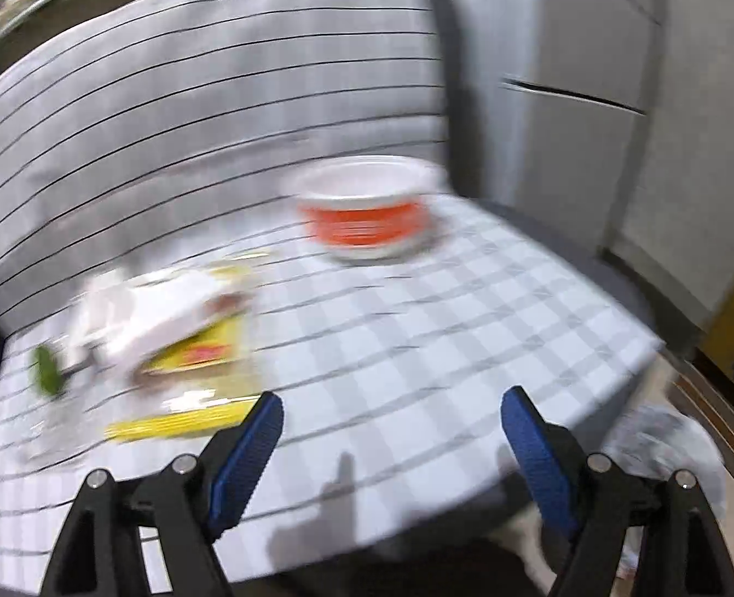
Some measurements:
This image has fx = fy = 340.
camera proximity pixel (374,537) vs pixel (658,232):
pixel (374,537)
camera-to-pixel (393,259) distance:
0.32 meters
pixel (348,316) depth from viewpoint:
0.26 meters
pixel (589,234) camera depth:
0.74 meters
pixel (116,325) depth (from camera):
0.23 meters
pixel (348,316) ↔ pixel (658,232) distance:
0.97 meters
